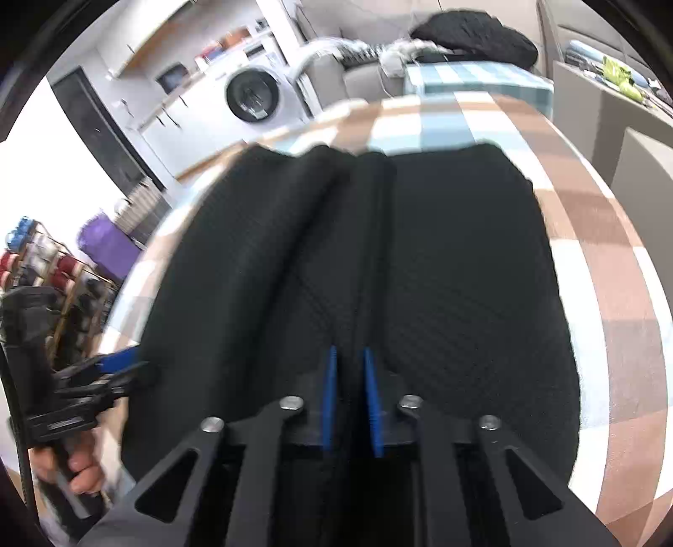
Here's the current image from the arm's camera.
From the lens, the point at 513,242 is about 0.131m away.
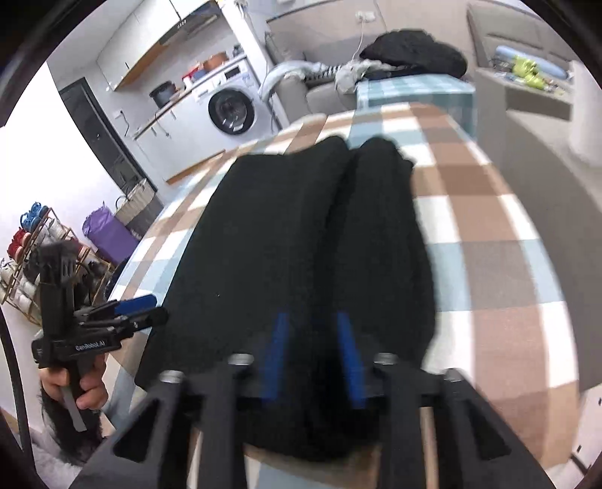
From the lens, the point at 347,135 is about 0.391m away.
